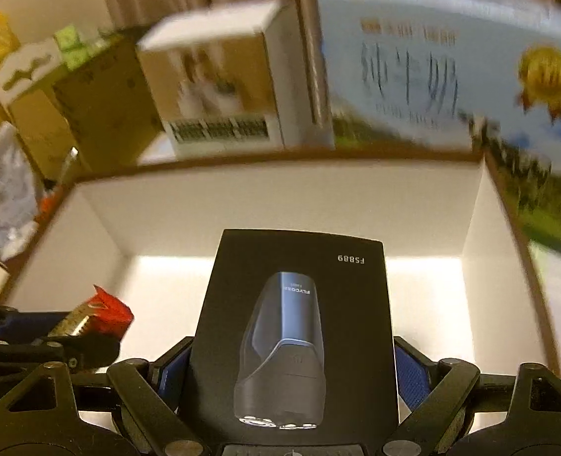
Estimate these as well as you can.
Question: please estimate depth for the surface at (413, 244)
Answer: Around 0.297 m.

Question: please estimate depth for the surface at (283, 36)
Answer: Around 0.327 m.

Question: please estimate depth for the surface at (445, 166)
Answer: Around 0.238 m.

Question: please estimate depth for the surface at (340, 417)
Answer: Around 0.105 m.

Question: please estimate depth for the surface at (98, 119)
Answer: Around 0.983 m.

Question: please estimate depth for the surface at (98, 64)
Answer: Around 0.945 m.

